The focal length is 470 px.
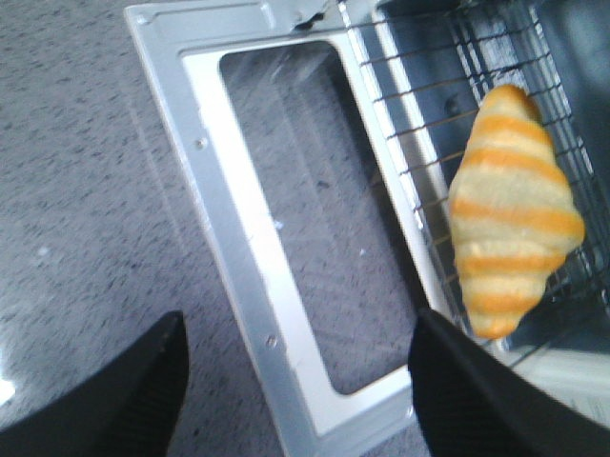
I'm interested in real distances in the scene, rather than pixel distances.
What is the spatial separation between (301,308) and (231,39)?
0.551ft

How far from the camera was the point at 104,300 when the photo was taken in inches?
10.16

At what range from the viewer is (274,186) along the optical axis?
322mm

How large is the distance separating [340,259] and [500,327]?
4.61 inches

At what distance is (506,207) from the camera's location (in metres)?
0.264

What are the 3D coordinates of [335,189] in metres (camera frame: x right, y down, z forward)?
(0.019, -0.021, 0.346)

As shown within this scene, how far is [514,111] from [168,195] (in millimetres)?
220

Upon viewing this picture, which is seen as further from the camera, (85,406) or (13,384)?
(13,384)

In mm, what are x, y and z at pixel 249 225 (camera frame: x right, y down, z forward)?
(-33, 4, 262)

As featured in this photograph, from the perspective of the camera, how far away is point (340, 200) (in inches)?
13.64

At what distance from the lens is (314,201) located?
335 mm

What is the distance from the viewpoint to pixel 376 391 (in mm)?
289

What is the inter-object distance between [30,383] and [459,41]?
390mm

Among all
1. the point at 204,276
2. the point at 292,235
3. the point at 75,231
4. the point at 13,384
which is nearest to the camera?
the point at 13,384

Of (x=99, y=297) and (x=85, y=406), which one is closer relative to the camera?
(x=85, y=406)

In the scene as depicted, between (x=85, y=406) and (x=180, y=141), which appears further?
(x=180, y=141)

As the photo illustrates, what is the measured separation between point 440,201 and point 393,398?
14.1 cm

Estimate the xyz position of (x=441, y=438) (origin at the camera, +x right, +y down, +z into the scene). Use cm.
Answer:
(2.7, 4.5, 9.5)

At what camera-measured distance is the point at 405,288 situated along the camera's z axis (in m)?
0.358

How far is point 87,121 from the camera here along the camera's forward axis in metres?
0.272

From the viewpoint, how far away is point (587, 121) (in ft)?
1.344

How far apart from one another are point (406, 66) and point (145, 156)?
0.667 feet

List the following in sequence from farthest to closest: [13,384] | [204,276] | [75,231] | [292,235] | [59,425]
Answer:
[292,235] → [204,276] → [75,231] → [13,384] → [59,425]
